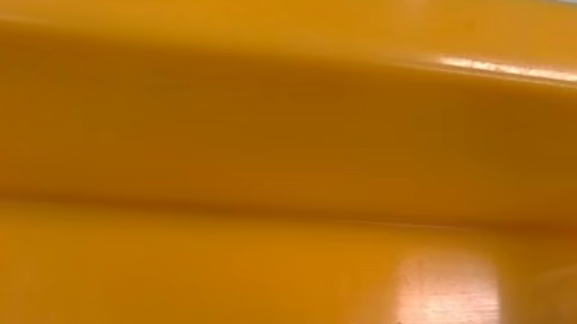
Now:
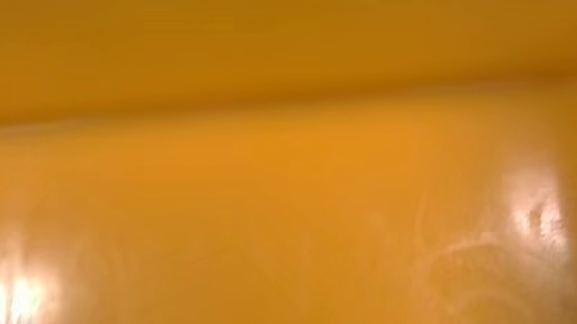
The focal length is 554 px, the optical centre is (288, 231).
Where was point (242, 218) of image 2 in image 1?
[257, 321]
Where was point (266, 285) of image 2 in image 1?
out of view
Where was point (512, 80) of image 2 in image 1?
[498, 228]
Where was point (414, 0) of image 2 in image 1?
[456, 171]
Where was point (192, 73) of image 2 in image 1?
[242, 188]
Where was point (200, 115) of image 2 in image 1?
[229, 218]
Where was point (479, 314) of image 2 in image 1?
out of view
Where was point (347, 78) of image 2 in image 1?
[370, 210]
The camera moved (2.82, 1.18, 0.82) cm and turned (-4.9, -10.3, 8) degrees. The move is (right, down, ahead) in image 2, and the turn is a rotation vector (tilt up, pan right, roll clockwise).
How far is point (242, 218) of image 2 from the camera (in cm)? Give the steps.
In image 1: (257, 321)
Lens distortion: small
Corrected for the turn = (257, 321) rotated by (4.9, 10.3, -8) degrees = (366, 270)
Shift in x = 366 - 242 = 124 px
Pixels from centre = 366 - 288 = 78 px
Depth = (focal length * move right - pixels from centre * move ahead) / shift = (554 * 2.82 - 78 * 0.82) / 124 = (1562.28 - 63.96) / 124 = 1498.32 / 124 = 12.1 cm
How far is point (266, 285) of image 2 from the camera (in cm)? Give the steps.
In image 1: out of view, so can't triangulate
Depth: about 11.9 cm
